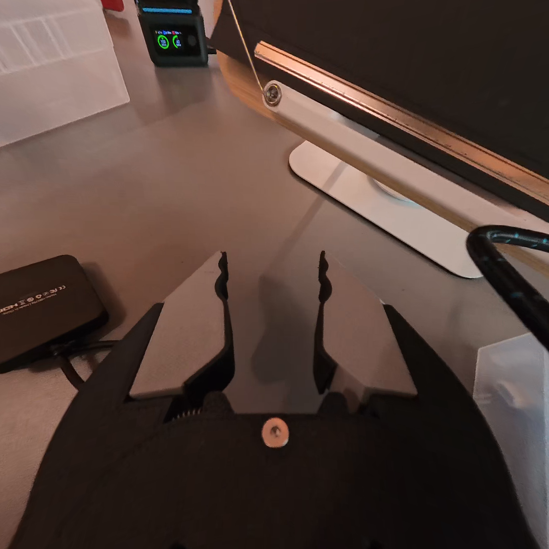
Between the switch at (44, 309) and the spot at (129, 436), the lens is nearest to the spot at (129, 436).
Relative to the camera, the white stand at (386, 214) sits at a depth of 230 mm.
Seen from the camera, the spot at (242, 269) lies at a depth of 191 mm.
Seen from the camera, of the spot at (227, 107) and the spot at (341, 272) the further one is the spot at (227, 107).
